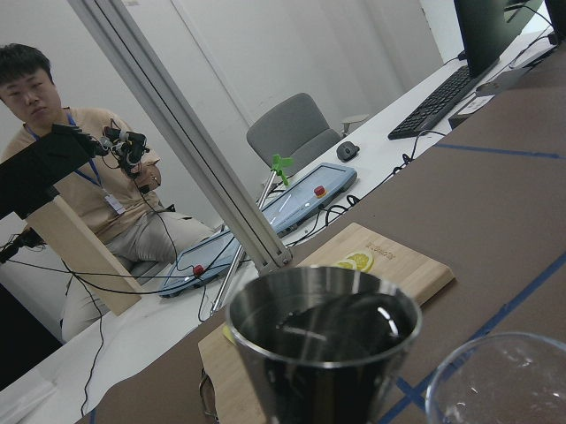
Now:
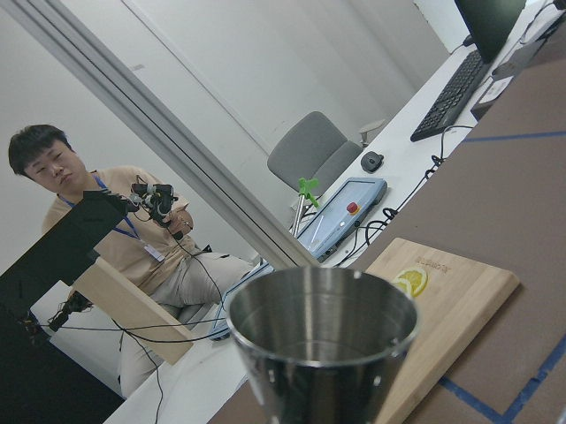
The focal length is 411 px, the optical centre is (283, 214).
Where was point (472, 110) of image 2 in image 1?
[450, 120]
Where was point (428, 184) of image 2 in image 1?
[393, 179]
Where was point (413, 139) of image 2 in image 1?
[390, 137]
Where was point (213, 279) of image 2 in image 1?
[172, 239]
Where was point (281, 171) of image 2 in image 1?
[259, 146]
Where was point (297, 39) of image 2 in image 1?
[299, 17]
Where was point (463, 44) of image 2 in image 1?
[458, 58]
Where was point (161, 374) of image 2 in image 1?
[104, 323]
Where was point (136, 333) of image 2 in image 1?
[85, 278]
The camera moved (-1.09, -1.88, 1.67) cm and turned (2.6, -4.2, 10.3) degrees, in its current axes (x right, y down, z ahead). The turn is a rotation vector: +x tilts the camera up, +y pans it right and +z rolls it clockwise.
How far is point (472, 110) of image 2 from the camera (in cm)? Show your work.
In image 1: (450, 120)
Lens distortion: small
Corrected for the turn = (450, 120) rotated by (-2.6, 4.2, -10.3) degrees = (465, 105)
Shift in x = 465 - 472 = -7 px, too small to triangulate
Depth by eye: about 95.2 cm
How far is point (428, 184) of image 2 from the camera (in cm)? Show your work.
In image 1: (393, 179)
Lens distortion: small
Corrected for the turn = (393, 179) rotated by (-2.6, 4.2, -10.3) degrees = (419, 175)
Shift in x = 419 - 428 = -9 px, too small to triangulate
Depth by eye: about 77.1 cm
